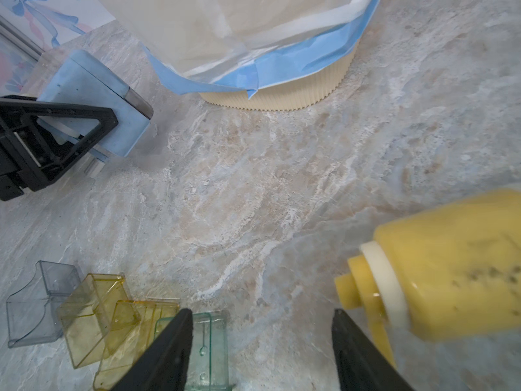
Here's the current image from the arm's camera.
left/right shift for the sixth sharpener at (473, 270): 7.1 cm right
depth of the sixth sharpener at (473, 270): 7.5 cm
